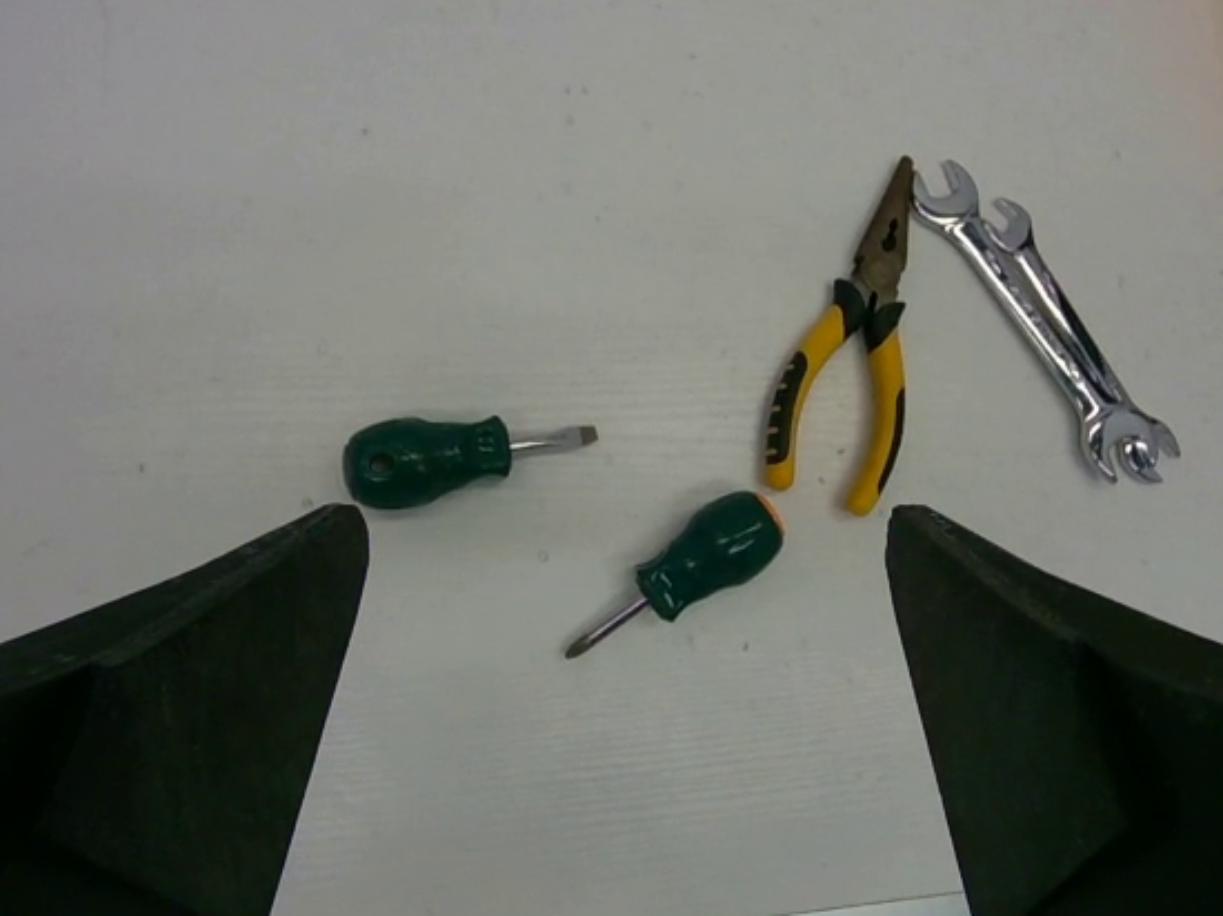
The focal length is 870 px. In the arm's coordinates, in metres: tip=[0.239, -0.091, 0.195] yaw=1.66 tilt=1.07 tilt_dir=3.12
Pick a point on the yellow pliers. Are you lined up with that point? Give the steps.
Yellow pliers: pixel (866, 305)
Going straight down, the gripper lands at: (547, 557)
Gap right in the image ≈ 0.133 m
Gap up in the image ≈ 0.106 m
Image right, in the arm's axes = (cos(yaw), sin(yaw)) = (cos(1.66), sin(1.66)) = (-0.089, 0.996)
Image up, in the arm's axes = (-sin(yaw), cos(yaw)) = (-0.996, -0.089)
Move = gap right × image right + gap up × image up = 0.133 × (-0.089, 0.996) + 0.106 × (-0.996, -0.089) = (-0.117, 0.123) m
Target = tip + move = (0.239, -0.091) + (-0.117, 0.123) = (0.122, 0.032) m
Distance to move = √((-0.117)² + 0.123²) = 0.170 m
Lined up (within 0.02 m)? 0.170 ≥ 0.02, so no
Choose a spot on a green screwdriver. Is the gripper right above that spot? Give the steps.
Green screwdriver: pixel (732, 536)
Going straight down, the gripper lands at: (547, 557)
Gap right in the image ≈ 0.067 m
Gap up in the image ≈ 0.007 m
Image right, in the arm's axes = (cos(yaw), sin(yaw)) = (cos(1.66), sin(1.66)) = (-0.089, 0.996)
Image up, in the arm's axes = (-sin(yaw), cos(yaw)) = (-0.996, -0.089)
Move = gap right × image right + gap up × image up = 0.067 × (-0.089, 0.996) + 0.007 × (-0.996, -0.089) = (-0.013, 0.066) m
Target = tip + move = (0.239, -0.091) + (-0.013, 0.066) = (0.226, -0.025) m
Distance to move = √((-0.013)² + 0.066²) = 0.067 m
Lined up (within 0.02 m)? 0.067 ≥ 0.02, so no
